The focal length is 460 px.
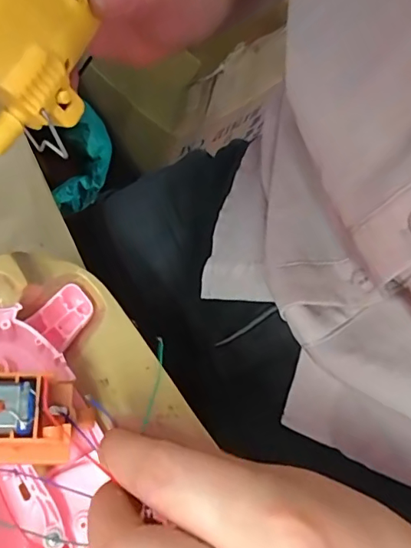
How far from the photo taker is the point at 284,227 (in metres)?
0.26

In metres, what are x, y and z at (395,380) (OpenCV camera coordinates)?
(0.083, 0.048, 0.240)

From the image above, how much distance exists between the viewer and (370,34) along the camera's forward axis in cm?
20.1

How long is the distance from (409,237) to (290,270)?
0.07m

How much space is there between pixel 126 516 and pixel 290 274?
0.15m

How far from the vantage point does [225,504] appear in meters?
0.13

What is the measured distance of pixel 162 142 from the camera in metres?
0.77

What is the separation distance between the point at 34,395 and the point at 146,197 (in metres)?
0.25

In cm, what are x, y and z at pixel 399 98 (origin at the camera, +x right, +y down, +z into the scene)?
(7.2, -6.9, 19.2)

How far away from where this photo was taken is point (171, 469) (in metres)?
0.14

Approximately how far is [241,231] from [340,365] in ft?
0.38

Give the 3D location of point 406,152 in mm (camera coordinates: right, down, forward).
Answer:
(71, -46, 187)

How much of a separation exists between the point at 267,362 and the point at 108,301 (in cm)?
10.9

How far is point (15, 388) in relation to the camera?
0.509ft

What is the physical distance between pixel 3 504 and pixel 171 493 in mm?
77

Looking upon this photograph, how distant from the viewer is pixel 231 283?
0.31 m

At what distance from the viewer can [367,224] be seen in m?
0.20

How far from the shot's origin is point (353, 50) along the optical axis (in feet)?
0.67
